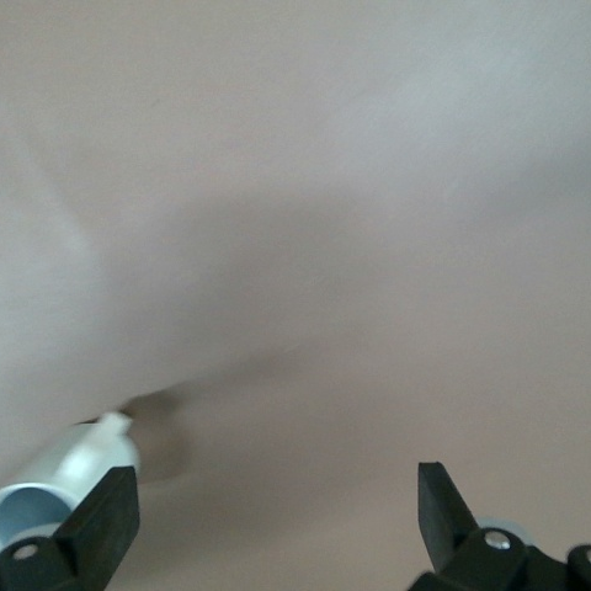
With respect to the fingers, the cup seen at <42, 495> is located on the left.
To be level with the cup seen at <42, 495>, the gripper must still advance 19.8 centimetres.
